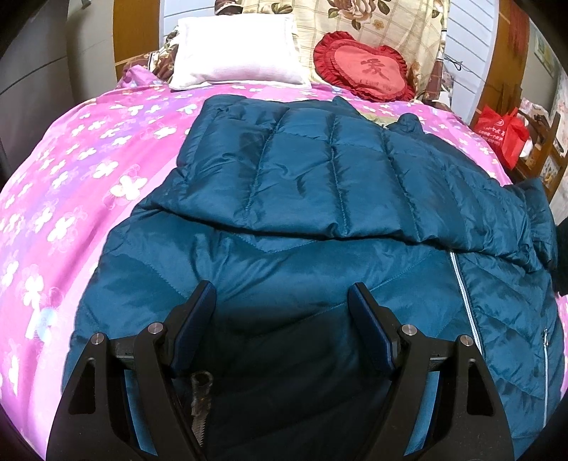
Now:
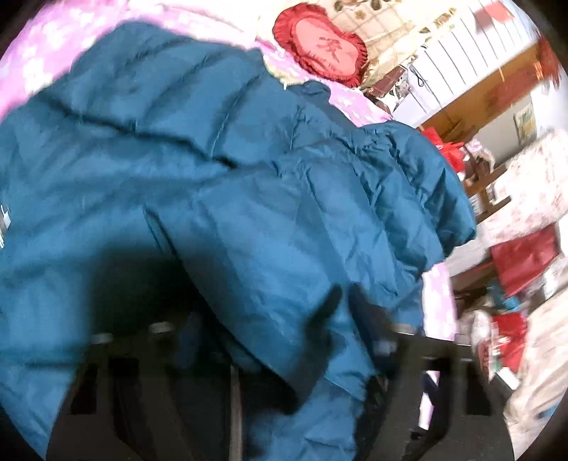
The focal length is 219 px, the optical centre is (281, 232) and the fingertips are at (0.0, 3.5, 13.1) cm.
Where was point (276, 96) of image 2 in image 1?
[412, 150]
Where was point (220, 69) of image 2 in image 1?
[350, 137]
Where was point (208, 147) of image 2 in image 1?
[415, 234]
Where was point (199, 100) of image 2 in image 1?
[372, 182]
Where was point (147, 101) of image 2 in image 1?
[330, 199]
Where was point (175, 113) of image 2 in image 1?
[368, 207]
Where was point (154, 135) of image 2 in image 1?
[362, 237]
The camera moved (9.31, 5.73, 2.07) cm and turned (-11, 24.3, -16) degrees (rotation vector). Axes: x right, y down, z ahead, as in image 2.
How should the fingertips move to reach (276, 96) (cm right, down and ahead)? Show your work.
Same point in image 1: (412, 150)
Lens distortion: too large to triangulate
Estimated depth ≈ 22.9 cm
Right of the camera ≈ -0.6 cm
Down from the camera ≈ -16.5 cm
Offset = (right, down, depth) - fingertips = (-0.6, -16.5, 22.9) - (0.0, 3.5, 13.1) = (-0.6, -20.0, 9.8) cm
Between the fingers? no
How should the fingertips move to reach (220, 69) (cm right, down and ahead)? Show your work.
Same point in image 1: (350, 137)
Lens distortion: too large to triangulate
Estimated depth ≈ 20.1 cm
Right of the camera ≈ -7.3 cm
Down from the camera ≈ -19.6 cm
Offset = (right, down, depth) - fingertips = (-7.3, -19.6, 20.1) - (0.0, 3.5, 13.1) = (-7.3, -23.1, 7.0) cm
Between the fingers? no
